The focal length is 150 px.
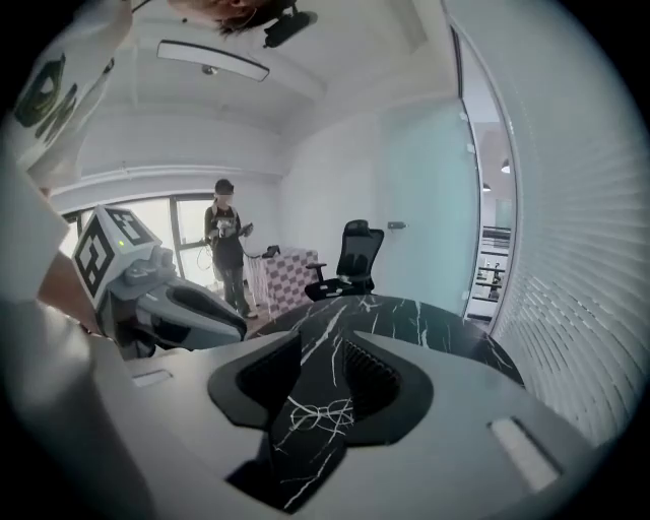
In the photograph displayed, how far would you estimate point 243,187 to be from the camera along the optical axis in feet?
8.299

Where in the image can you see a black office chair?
(349, 267)

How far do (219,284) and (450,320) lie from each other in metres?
3.048

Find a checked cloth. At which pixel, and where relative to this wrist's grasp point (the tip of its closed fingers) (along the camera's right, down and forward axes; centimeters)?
(288, 271), offset (-35.2, 9.2, 142.8)

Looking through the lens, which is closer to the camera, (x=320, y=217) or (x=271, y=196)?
(x=320, y=217)

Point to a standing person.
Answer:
(225, 250)

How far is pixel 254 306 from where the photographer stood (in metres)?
2.176

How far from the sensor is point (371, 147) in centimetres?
153.6

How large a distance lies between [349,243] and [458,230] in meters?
1.109

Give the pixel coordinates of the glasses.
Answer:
(319, 414)

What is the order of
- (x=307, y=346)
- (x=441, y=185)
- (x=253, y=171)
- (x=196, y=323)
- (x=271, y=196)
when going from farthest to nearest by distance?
(x=271, y=196)
(x=253, y=171)
(x=441, y=185)
(x=307, y=346)
(x=196, y=323)

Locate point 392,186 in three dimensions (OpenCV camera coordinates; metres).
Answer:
(0.736, -0.767, 1.487)

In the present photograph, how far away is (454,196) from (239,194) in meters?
3.170

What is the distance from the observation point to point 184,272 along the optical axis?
2.201 metres

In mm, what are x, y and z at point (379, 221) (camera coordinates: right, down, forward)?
(630, -407, 1673)

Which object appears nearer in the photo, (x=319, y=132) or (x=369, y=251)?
(x=369, y=251)

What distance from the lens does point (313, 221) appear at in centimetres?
236.5

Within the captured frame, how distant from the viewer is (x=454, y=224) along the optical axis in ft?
3.865

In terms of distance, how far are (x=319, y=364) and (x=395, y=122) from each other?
214.2 centimetres

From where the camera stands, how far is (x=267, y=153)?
255.0 cm

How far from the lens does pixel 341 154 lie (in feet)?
5.948
